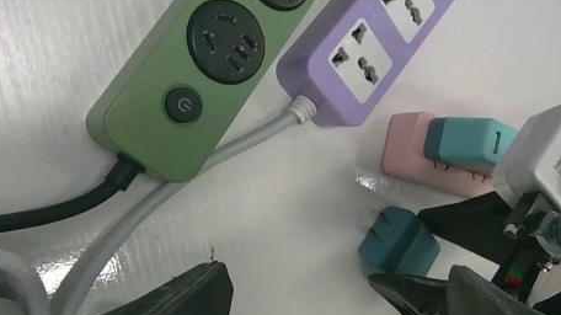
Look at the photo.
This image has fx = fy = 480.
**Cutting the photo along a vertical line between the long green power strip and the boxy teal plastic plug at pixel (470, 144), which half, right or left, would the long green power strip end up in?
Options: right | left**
left

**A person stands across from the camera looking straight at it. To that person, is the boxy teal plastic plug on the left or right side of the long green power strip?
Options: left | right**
left

